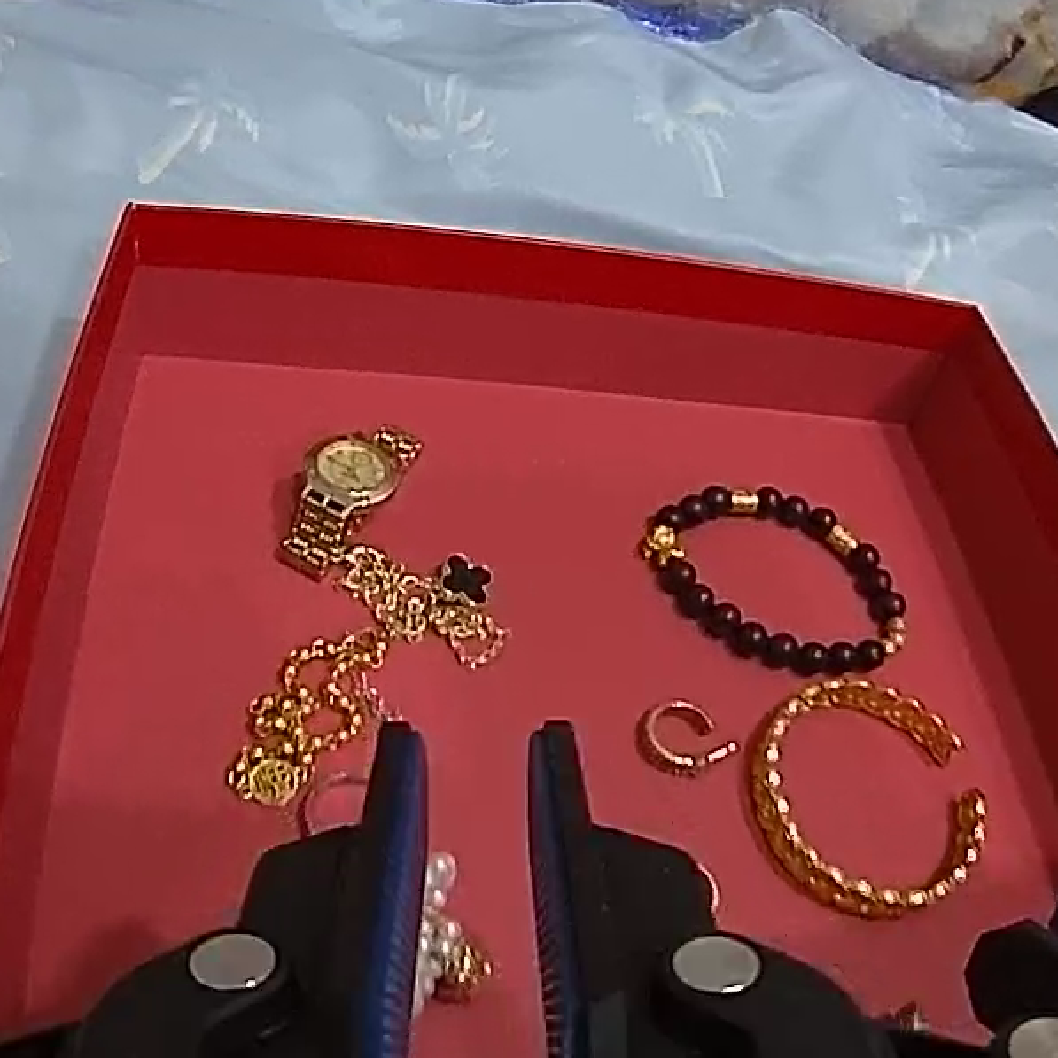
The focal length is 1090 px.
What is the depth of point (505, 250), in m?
0.276
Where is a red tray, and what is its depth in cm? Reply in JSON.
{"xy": [567, 385], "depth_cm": 30.8}
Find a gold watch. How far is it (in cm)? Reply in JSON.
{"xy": [351, 474], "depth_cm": 25.2}
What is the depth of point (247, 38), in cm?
37.5
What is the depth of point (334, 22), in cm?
39.6
